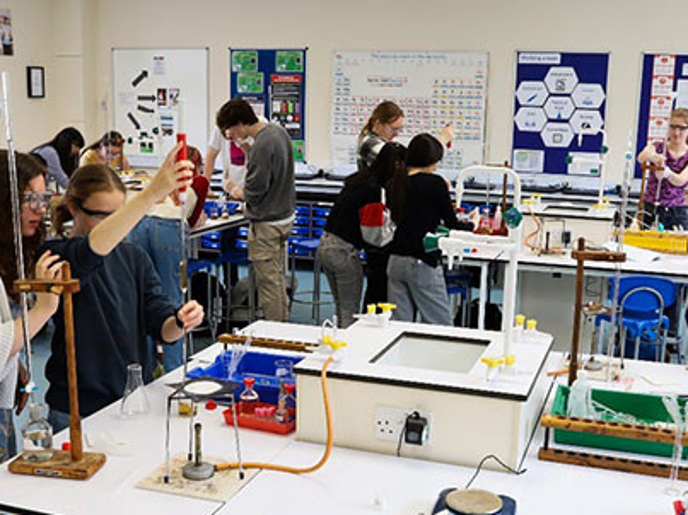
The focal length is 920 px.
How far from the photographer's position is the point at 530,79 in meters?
8.02

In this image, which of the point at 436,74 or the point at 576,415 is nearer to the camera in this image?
the point at 576,415

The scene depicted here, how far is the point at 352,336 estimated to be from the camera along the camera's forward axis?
8.32ft

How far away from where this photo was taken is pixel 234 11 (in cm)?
873

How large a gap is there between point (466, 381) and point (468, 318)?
3961 millimetres

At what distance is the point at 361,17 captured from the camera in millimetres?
8361

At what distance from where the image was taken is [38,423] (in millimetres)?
2085

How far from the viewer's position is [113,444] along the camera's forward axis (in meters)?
2.20

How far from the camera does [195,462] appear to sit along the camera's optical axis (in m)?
2.03

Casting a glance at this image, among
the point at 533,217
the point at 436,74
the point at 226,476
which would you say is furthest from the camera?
the point at 436,74

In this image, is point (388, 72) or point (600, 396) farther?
point (388, 72)

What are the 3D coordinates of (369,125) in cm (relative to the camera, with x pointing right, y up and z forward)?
(16, 81, 571)

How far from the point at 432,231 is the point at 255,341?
204 cm

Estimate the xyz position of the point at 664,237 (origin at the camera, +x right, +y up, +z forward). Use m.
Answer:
(1.73, 0.10, 5.00)

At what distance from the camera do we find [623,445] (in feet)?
7.10

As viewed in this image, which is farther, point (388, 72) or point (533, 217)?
point (388, 72)

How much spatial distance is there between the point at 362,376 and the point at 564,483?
0.52 m

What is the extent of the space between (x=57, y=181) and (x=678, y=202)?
13.6 ft

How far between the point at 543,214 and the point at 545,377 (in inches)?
118

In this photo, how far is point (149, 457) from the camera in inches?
84.3

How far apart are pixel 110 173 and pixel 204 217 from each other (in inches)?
120

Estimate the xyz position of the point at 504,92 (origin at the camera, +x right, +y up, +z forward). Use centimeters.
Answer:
(140, 143, 810)

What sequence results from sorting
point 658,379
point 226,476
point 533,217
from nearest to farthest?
point 226,476
point 658,379
point 533,217
